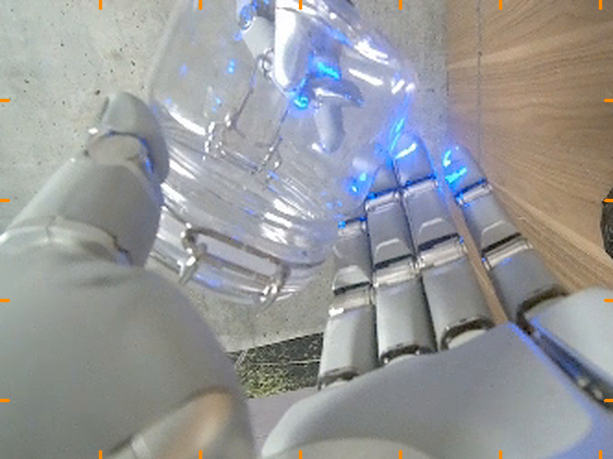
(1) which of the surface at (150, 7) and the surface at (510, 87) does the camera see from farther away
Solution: surface at (150, 7)
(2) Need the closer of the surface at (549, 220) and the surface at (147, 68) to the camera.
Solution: surface at (549, 220)
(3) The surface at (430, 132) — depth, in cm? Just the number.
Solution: 90.4
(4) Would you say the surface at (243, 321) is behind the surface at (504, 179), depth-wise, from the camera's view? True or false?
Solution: True
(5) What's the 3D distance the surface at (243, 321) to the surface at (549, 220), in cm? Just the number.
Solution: 78.7
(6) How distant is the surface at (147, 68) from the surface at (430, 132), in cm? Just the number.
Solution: 59.6
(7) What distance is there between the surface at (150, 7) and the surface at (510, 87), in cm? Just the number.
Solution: 70.6
